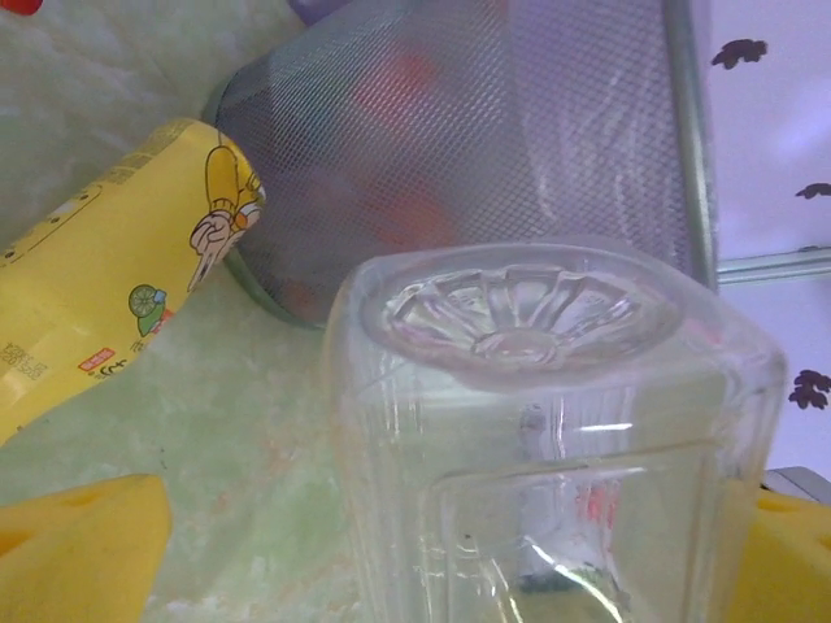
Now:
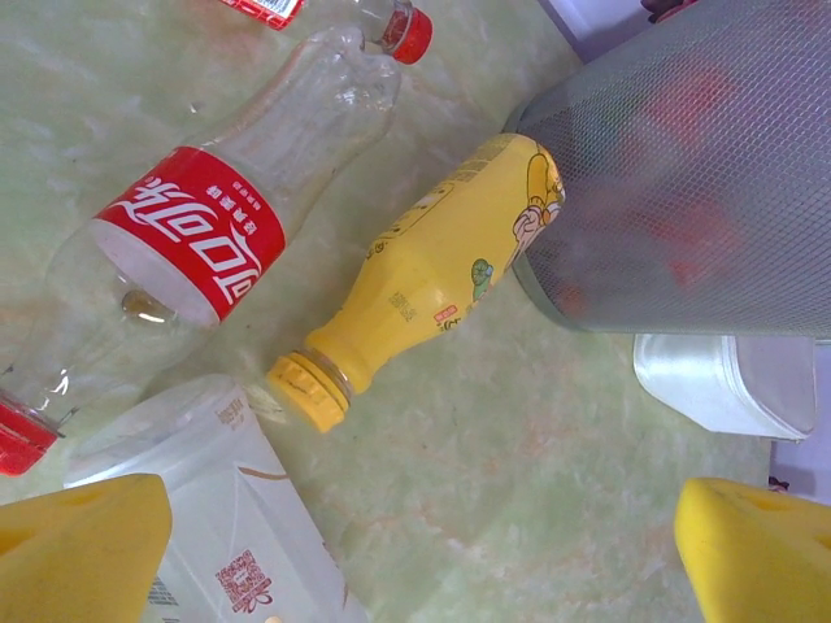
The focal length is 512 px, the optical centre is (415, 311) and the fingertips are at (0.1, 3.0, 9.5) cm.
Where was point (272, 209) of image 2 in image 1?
out of view
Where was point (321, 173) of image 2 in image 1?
out of view
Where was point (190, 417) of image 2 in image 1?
out of view
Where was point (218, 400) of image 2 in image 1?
out of view
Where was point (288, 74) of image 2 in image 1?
out of view
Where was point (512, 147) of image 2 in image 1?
[185, 137]
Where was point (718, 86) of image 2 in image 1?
[424, 69]
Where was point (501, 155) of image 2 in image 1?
[170, 147]
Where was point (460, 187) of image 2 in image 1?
[109, 191]
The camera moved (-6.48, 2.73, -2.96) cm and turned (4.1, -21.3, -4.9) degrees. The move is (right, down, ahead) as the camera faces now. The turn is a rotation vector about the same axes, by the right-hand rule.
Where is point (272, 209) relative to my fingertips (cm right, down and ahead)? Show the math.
Same point in image 1: out of view, so can't triangulate
Depth ≈ 21.0 cm
Right of the camera = (x - centre x) × depth / focal length = (272 - 415) × 21.0 / 512 = -5.9 cm
Down from the camera = (y - centre y) × depth / focal length = (209 - 311) × 21.0 / 512 = -4.2 cm
From the fingertips = (right, down, depth) - fingertips = (-5.9, -4.2, 21.0) - (0.1, 3.0, 9.5) = (-6.0, -7.2, 11.5) cm
Between the fingers? no
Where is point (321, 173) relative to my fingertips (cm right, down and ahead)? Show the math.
Same point in image 1: out of view, so can't triangulate
Depth ≈ 24.1 cm
Right of the camera = (x - centre x) × depth / focal length = (321 - 415) × 24.1 / 512 = -4.4 cm
Down from the camera = (y - centre y) × depth / focal length = (173 - 311) × 24.1 / 512 = -6.5 cm
From the fingertips = (right, down, depth) - fingertips = (-4.4, -6.5, 24.1) - (0.1, 3.0, 9.5) = (-4.5, -9.5, 14.6) cm
Between the fingers? no
